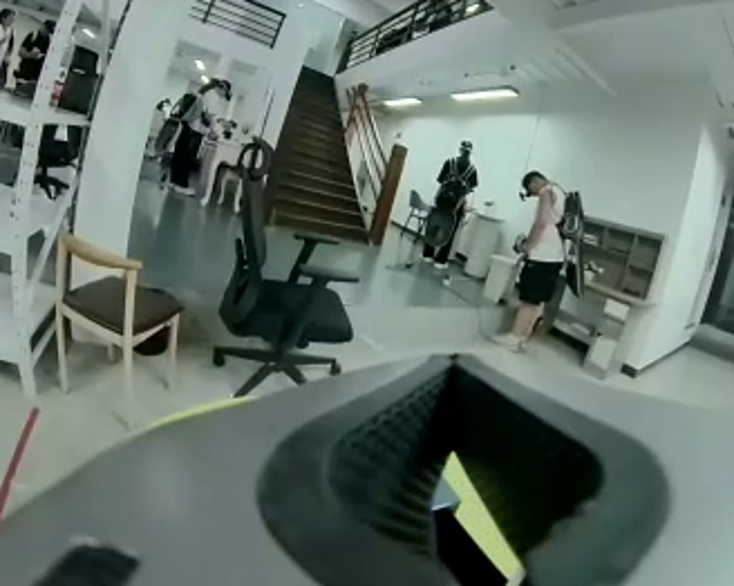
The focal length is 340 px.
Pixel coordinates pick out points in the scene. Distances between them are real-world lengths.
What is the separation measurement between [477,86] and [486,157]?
1.070m

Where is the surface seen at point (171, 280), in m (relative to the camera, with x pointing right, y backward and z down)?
(-1.120, -1.916, -0.026)

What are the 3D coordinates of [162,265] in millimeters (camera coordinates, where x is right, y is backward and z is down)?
(-1274, -2055, -118)

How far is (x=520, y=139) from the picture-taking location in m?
3.319

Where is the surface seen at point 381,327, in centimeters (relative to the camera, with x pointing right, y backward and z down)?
(9.6, -237.9, 23.8)

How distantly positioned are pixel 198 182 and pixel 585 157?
13.986 feet

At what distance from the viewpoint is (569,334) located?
112.09 inches

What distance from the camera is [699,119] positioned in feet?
5.505

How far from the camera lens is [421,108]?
15.920 feet

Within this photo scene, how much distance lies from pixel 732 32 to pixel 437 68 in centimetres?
335.3

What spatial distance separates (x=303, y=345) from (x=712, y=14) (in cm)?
318.2

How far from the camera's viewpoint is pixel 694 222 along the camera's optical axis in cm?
211.0

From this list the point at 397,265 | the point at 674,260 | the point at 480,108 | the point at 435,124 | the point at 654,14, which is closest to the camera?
the point at 654,14

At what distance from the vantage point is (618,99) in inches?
89.35

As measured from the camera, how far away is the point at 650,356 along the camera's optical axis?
252.0cm

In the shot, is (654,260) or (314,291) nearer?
(314,291)

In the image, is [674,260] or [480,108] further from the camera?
[480,108]

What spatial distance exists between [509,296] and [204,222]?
283.4cm

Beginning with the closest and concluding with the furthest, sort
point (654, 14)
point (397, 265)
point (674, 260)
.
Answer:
point (654, 14) < point (674, 260) < point (397, 265)

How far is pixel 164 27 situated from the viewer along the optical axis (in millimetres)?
1139

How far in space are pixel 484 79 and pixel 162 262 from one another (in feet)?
13.249

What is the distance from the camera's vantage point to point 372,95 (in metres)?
4.498
